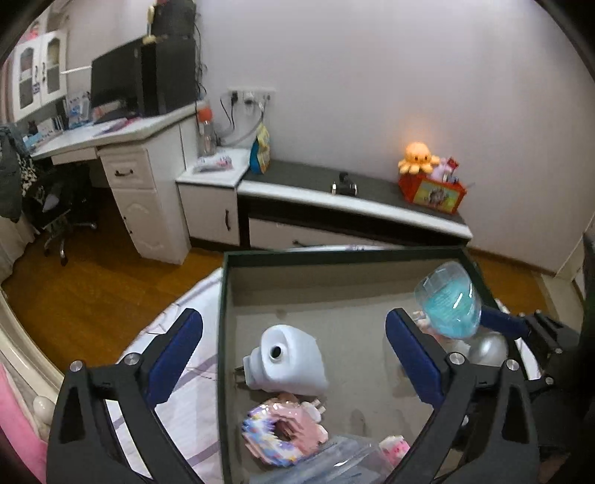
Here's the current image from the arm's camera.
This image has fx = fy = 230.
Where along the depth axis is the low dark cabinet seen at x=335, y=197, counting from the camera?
96.2 cm
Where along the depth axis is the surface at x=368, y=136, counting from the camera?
103.9 cm
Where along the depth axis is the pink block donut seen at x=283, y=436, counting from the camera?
12.0 cm
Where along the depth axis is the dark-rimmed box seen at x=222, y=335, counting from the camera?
15.0 cm
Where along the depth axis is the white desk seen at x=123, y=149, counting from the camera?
65.7 cm
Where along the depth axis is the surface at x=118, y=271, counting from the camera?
102.8 cm
